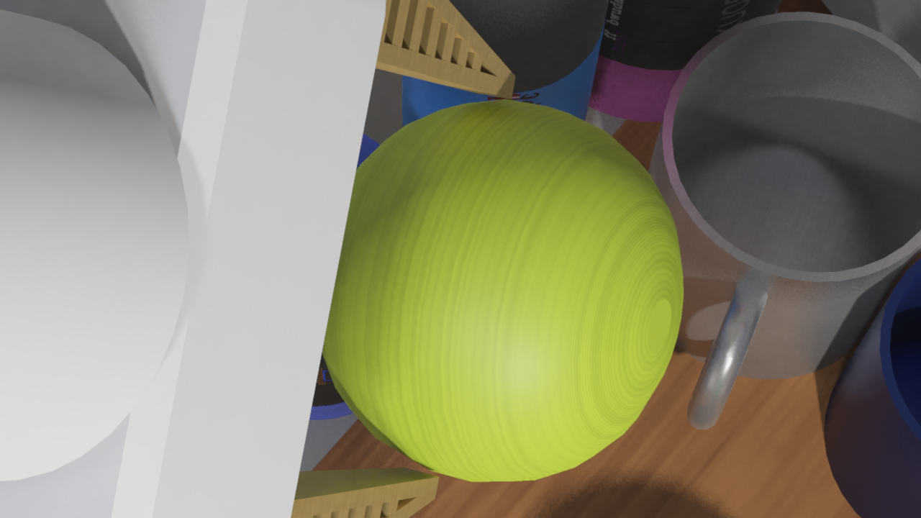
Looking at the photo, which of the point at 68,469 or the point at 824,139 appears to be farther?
the point at 824,139

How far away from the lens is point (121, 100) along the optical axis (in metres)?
0.282

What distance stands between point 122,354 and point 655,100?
46.0 cm

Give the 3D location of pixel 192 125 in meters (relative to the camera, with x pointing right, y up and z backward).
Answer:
(-0.037, 0.018, -0.291)

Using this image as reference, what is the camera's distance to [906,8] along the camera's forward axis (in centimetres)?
74.0

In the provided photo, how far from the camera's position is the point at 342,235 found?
1.067 ft

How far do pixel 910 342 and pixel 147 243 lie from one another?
468 millimetres

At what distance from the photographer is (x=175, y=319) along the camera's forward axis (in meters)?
0.285

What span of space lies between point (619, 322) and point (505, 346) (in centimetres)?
2.4

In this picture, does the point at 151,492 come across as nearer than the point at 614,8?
Yes

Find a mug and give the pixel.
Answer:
(788, 193)

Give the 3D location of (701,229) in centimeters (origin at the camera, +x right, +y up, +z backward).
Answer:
(7.2, 0.9, -62.2)

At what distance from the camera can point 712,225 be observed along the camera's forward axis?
71.6 centimetres

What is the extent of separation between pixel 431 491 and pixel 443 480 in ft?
0.857

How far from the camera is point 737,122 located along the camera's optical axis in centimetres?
71.5

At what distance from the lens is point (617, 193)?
0.408 meters

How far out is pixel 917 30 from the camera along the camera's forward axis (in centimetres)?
73.5

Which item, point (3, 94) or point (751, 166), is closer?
point (3, 94)
